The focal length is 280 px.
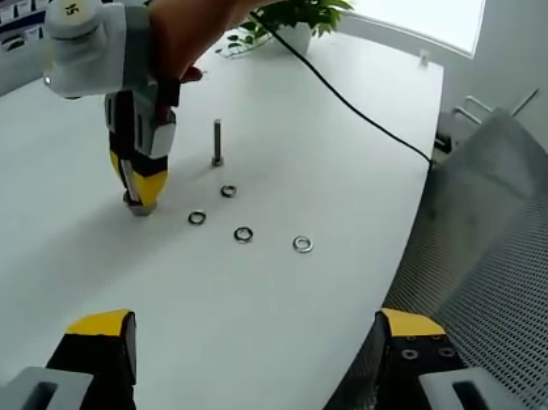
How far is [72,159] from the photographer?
327 mm

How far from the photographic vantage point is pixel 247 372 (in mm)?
171

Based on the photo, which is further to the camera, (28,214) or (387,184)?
(387,184)

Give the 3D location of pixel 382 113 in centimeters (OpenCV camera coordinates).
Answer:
(24.4, -20.0, 56.1)

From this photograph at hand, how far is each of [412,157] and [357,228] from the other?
0.741 feet

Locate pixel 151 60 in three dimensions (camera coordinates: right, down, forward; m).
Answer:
(-0.084, -0.101, 0.162)

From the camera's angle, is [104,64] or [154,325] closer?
[104,64]

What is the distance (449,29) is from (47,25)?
274.1 centimetres

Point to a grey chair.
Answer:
(521, 254)

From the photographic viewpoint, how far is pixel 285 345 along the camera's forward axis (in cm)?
19.1

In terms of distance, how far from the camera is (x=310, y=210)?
30.3cm

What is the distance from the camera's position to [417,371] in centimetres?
6.7

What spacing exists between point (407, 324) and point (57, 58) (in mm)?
227

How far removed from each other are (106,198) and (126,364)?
25.7 cm

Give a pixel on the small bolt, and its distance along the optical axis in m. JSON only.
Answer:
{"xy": [216, 143], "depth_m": 0.326}

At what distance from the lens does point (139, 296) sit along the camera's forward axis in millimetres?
201

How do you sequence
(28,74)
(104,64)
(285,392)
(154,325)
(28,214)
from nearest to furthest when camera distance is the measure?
(104,64)
(285,392)
(154,325)
(28,214)
(28,74)

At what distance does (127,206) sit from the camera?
258 mm

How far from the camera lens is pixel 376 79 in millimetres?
798
